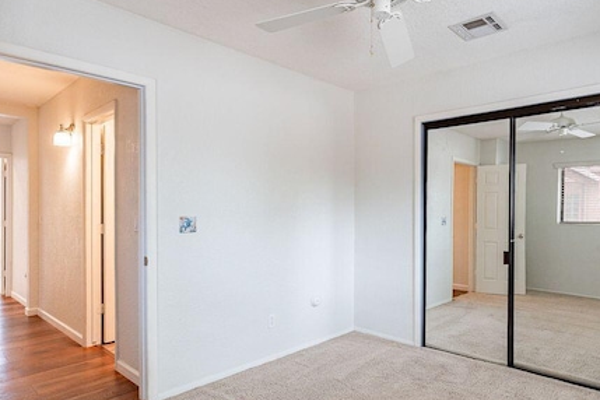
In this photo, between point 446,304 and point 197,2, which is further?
point 446,304

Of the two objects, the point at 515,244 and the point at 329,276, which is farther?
the point at 329,276

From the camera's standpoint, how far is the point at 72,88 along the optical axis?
15.3ft

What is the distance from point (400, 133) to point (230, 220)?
1828mm

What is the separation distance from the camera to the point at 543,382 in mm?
2941

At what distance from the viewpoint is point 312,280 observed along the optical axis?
4100 millimetres

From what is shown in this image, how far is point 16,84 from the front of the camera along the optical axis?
4.75 m

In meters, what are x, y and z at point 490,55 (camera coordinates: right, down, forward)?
(1.54, -1.17, 3.31)

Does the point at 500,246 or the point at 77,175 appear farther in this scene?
the point at 77,175

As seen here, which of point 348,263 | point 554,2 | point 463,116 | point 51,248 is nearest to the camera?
point 554,2

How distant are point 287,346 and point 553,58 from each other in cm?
322

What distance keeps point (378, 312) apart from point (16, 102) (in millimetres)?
4932

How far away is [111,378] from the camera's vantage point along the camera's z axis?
356cm

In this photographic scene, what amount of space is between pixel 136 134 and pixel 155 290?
1207 millimetres

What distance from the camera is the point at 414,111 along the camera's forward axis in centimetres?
396

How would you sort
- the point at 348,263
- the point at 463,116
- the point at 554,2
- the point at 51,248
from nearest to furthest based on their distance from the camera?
the point at 554,2, the point at 463,116, the point at 348,263, the point at 51,248

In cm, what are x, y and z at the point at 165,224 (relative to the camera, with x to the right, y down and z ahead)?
(-90, 17, 311)

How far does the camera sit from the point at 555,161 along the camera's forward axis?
3130mm

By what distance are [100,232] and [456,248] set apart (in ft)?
11.1

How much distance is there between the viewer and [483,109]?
3.45 meters

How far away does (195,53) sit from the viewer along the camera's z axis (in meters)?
3.30

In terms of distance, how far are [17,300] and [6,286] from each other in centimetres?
53

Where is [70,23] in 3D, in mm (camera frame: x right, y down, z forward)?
(-1313, -1029, 2737)
